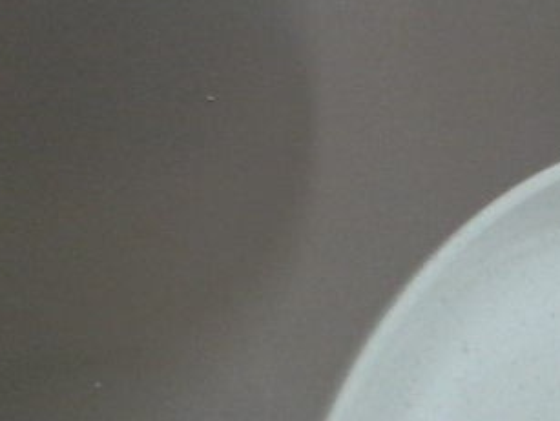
From the camera's point of view, is the surface at (460, 168) or the surface at (10, 343) farther away? -> The surface at (460, 168).
How much distance separates the camera from the surface at (24, 108)? [cm] A rough figure will do. -> 29 centimetres.
Could you figure out which of the surface at (518, 226) and the surface at (225, 279) is farther away? -> The surface at (225, 279).
Depth reading at the surface at (431, 372)? [cm] A rough figure will do. -> 18 centimetres.
How far off is the surface at (320, 150) from whoever took this picture? [cm] A rough figure will do. -> 34 centimetres.
